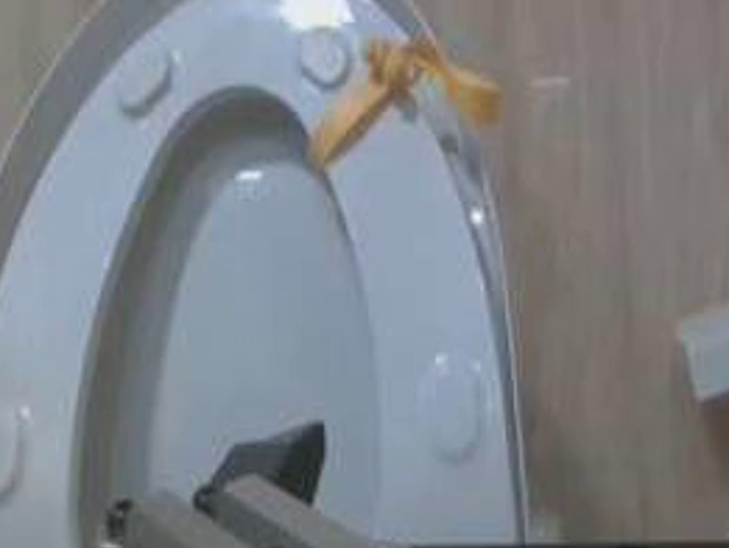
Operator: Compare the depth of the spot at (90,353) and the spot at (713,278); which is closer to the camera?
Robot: The spot at (90,353).
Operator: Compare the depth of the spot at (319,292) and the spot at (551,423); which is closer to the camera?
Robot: The spot at (319,292).
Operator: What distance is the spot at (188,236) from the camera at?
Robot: Roughly 68.3 centimeters.
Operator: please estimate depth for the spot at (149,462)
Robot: Roughly 68.2 centimeters.
